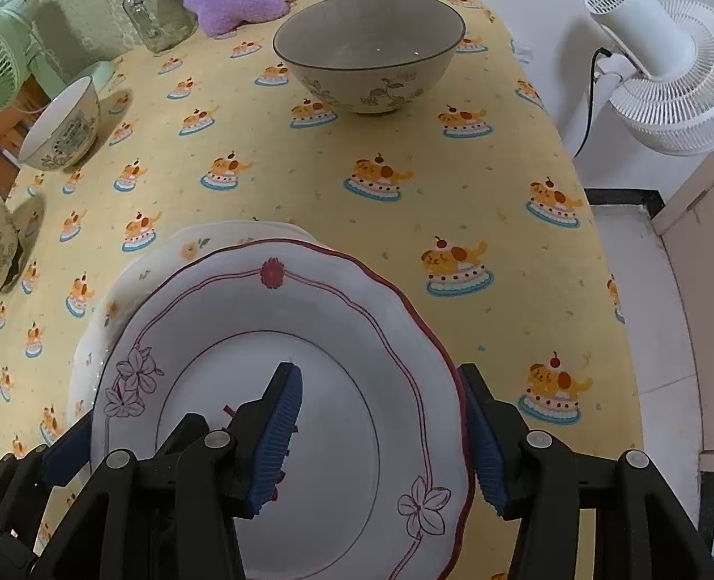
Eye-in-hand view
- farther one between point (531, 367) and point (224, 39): point (224, 39)
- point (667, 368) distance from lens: 0.733 meters
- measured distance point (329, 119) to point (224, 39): 0.242 meters
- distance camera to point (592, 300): 0.168 meters
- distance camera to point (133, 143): 0.277 meters
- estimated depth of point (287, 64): 0.176 meters
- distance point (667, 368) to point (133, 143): 1.319 meters
